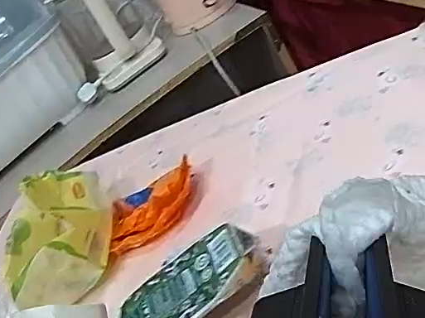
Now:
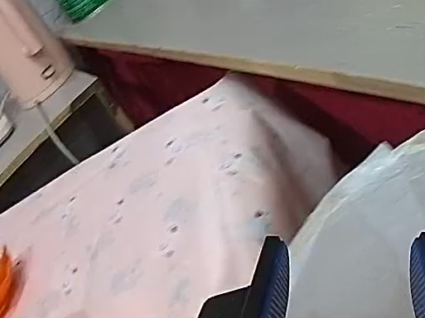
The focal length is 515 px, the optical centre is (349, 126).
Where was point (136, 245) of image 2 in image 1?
[352, 164]
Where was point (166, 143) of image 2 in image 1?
[378, 73]
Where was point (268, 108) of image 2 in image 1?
out of view
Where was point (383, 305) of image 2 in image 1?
out of view
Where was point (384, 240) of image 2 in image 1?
out of view
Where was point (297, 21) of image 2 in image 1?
out of view
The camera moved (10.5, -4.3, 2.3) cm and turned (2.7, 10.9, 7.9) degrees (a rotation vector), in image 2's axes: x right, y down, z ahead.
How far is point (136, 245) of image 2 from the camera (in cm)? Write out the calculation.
Same point in image 1: (352, 164)
Lens distortion: too large to triangulate
Depth by eye ≈ 39.5 cm
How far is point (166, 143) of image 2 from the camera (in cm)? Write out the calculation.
Same point in image 1: (378, 73)
Lens distortion: too large to triangulate
Depth by eye ≈ 48.8 cm
